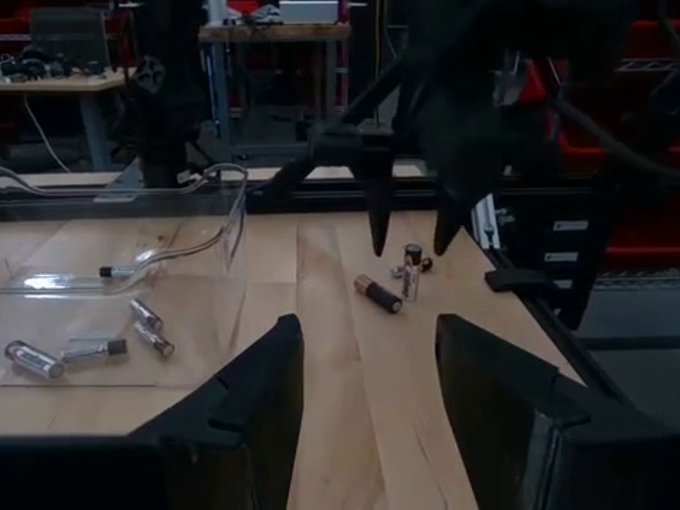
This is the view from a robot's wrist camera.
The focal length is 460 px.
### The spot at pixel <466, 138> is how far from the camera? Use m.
0.270 meters

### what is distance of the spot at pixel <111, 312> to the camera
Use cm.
37.9 centimeters

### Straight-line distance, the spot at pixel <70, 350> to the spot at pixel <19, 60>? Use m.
2.597 meters

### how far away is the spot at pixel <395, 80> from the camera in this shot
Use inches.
20.3 inches

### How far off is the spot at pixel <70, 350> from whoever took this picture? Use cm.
33.5 centimeters

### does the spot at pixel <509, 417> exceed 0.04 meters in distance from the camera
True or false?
true

